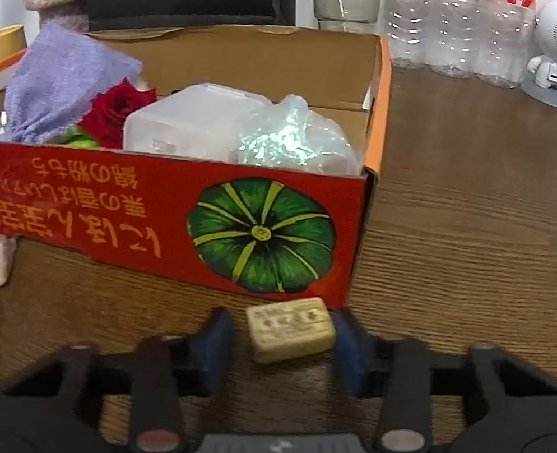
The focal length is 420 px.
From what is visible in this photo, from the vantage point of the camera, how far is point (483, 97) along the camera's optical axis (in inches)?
16.20

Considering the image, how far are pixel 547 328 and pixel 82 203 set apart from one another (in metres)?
0.228

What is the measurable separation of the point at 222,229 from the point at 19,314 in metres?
0.116

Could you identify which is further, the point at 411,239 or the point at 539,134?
the point at 539,134

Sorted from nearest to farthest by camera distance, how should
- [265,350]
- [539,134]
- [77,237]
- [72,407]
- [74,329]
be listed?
[72,407] → [265,350] → [74,329] → [77,237] → [539,134]

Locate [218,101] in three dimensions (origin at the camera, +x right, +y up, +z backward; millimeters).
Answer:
(-37, 77, -248)

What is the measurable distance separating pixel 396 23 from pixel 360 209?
402mm

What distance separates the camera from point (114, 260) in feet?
0.645

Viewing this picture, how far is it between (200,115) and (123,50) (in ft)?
0.667

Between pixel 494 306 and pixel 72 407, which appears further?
pixel 494 306

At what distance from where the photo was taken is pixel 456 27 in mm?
428

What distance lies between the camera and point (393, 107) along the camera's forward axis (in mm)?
371

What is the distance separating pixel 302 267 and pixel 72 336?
4.26 inches

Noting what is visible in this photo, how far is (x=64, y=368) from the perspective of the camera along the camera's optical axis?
77mm

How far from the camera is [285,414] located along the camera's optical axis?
0.143 metres

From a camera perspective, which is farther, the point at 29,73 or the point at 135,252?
the point at 29,73

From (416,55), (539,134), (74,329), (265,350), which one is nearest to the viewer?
(265,350)

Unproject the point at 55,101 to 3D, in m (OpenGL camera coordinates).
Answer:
(-0.158, 0.088, -0.256)

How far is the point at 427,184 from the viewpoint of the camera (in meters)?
0.265

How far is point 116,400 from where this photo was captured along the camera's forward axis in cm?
13.3

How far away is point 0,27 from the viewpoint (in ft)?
2.061

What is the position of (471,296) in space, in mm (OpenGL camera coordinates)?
(94, -35, -187)

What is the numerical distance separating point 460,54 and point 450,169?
0.264 m
